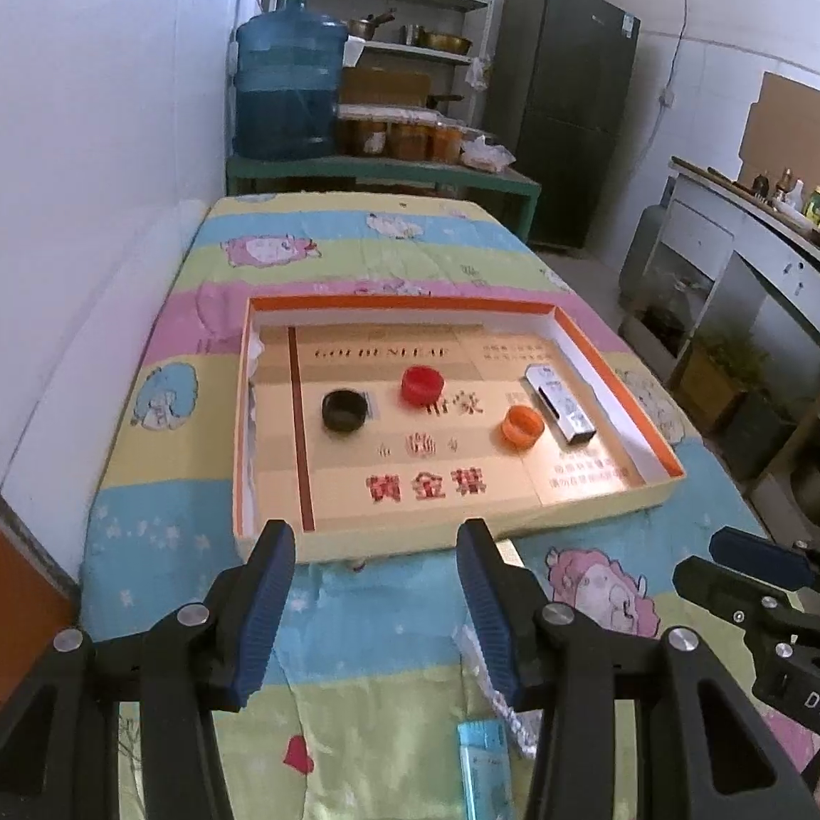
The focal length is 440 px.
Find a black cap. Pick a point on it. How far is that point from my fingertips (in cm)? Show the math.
Where the fingertips would meet: at (377, 531), depth ≈ 13.1 cm
Black cap: at (343, 411), depth ≈ 28.4 cm
Forward = object depth - fingertip depth = 28.4 - 13.1 = 15.3 cm
Right of the fingertips ≈ -2.2 cm
Down from the fingertips ≈ -3.8 cm
Straight-line distance = √(forward² + right² + down²) = √(15.3² + (-2.2)² + (-3.8)²) = 15.9 cm
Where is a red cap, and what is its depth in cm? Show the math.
Position in the image: (423, 384)
Opposite edges: (400, 387), (443, 387)
Span in the image = 443 - 400 = 43 px
Physical span ≈ 3.2 cm
Distance = focal length × physical span / span in the image = 440 × 3.2 / 43 = 32.7 cm
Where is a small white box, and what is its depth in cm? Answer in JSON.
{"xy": [560, 406], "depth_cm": 32.0}
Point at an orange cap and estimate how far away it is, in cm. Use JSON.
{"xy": [521, 427], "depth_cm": 30.8}
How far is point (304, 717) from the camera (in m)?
0.163
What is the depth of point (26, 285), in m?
0.159
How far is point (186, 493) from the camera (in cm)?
24.2
